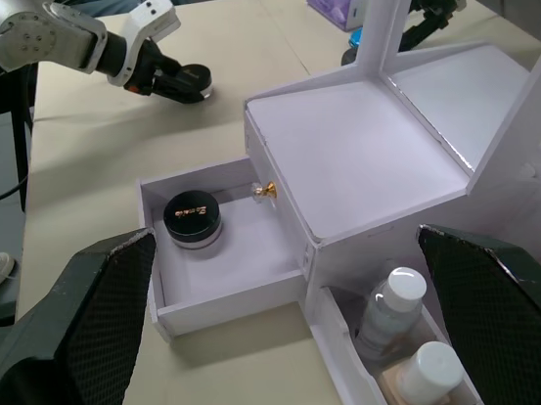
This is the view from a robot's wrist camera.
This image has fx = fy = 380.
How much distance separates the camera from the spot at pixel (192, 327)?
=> approx. 12 in
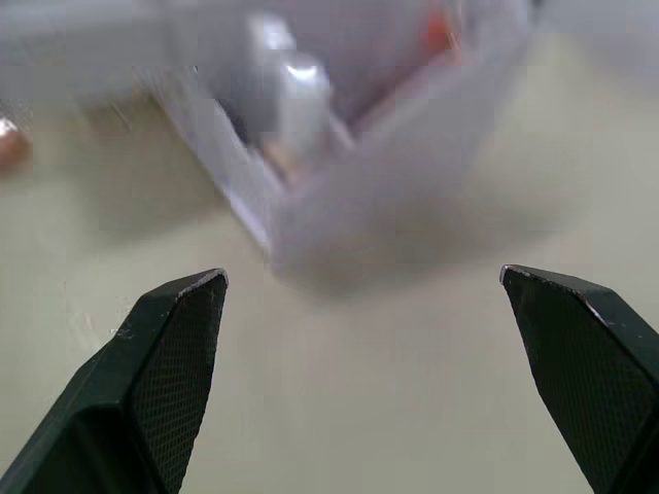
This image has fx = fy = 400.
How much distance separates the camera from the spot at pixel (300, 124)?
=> approx. 8 in
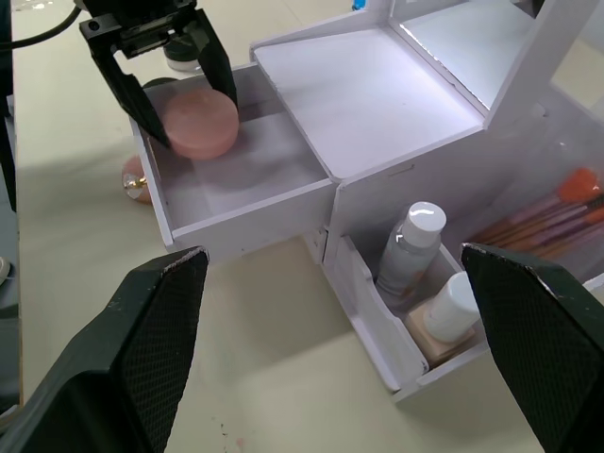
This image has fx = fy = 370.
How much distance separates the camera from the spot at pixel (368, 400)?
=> approx. 10 in
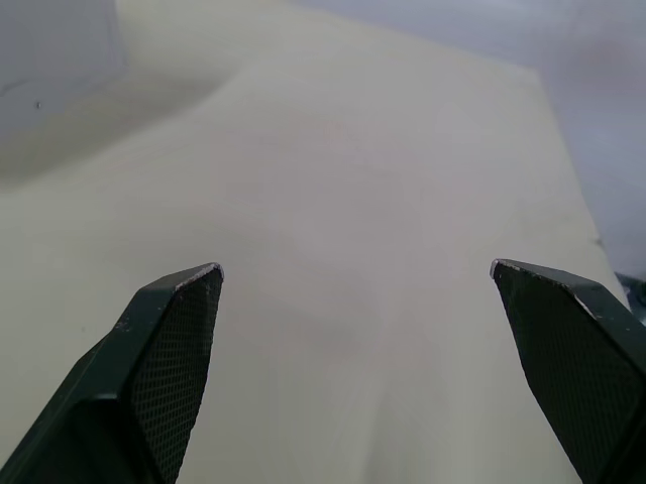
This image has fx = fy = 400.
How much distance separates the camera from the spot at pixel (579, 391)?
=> approx. 3 in
